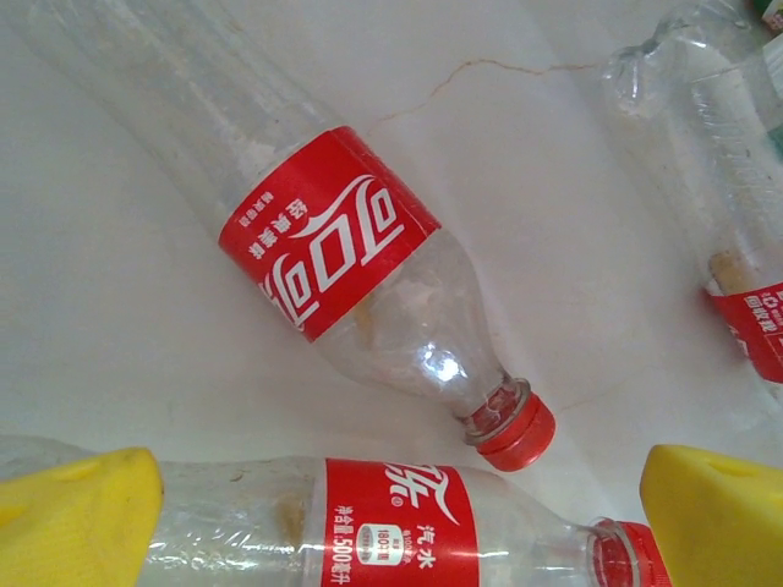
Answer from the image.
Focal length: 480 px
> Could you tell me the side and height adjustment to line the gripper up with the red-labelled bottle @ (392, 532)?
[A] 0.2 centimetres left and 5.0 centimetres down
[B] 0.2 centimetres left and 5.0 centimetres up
[A] 0.2 centimetres left and 5.0 centimetres down
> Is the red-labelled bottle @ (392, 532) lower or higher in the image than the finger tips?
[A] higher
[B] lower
[B] lower
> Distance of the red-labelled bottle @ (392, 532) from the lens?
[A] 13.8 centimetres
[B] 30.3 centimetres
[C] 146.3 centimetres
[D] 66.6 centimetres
[A] 13.8 centimetres
